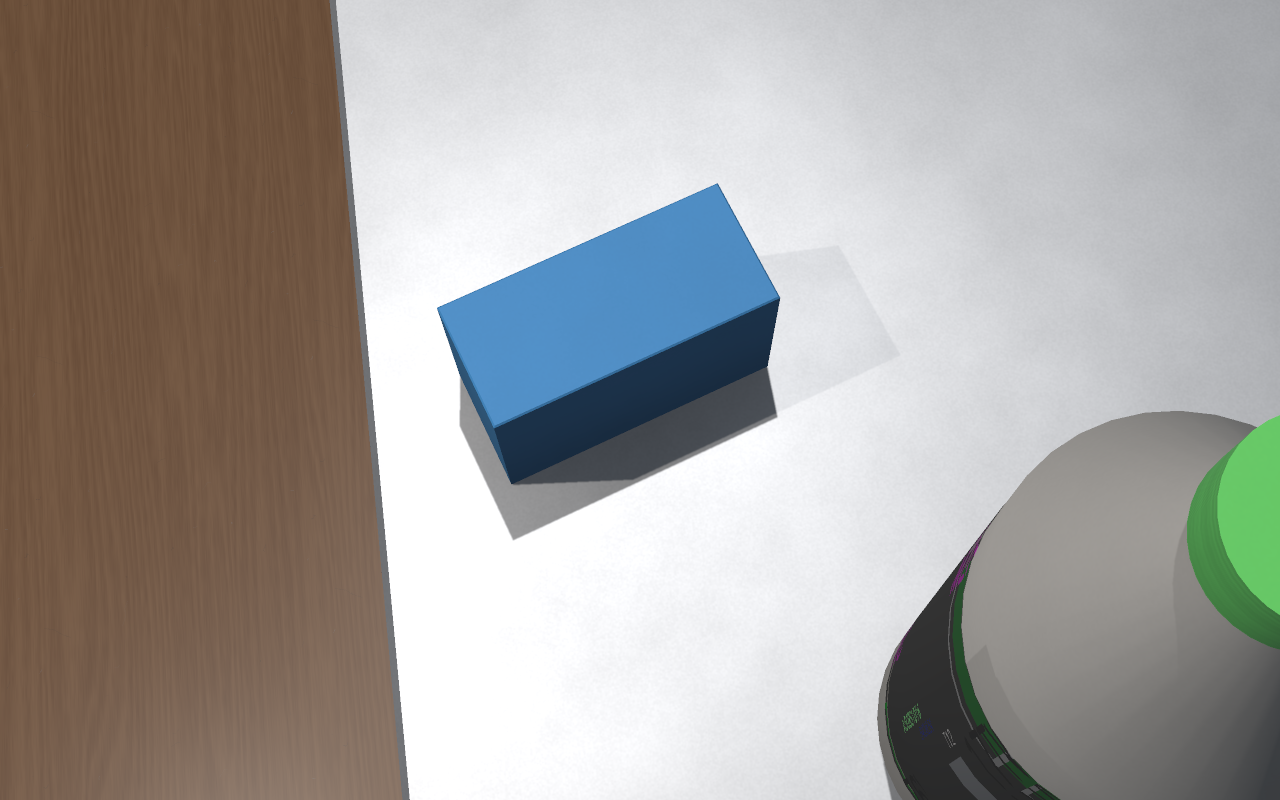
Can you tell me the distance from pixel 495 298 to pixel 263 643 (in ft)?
2.277

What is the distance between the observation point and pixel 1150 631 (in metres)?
0.239

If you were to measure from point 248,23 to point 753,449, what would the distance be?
2.769 feet

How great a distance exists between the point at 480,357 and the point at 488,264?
0.064 metres

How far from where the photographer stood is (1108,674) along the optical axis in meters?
0.248

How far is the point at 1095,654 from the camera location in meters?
0.249

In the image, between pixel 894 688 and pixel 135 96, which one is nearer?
pixel 894 688

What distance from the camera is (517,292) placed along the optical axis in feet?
1.261

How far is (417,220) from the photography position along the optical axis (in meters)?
0.443

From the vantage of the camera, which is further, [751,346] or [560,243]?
[560,243]

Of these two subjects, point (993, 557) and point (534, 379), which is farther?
point (534, 379)

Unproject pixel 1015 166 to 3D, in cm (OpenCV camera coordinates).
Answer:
(10.0, -6.2, 44.6)

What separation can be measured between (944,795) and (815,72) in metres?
0.202

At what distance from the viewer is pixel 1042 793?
0.284m

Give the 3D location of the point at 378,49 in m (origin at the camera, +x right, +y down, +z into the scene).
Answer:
(-0.071, -0.096, 0.459)

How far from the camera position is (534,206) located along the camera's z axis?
444 mm

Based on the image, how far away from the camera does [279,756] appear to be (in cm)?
100.5
